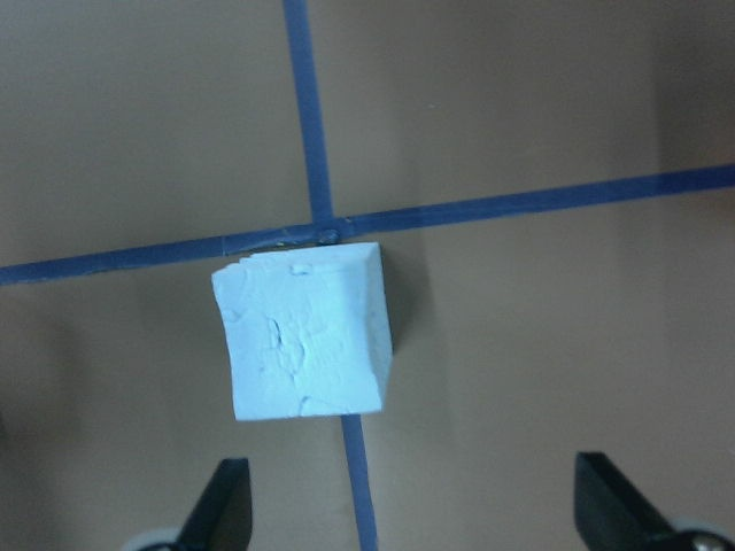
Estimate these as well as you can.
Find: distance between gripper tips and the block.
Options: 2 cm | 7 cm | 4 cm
7 cm
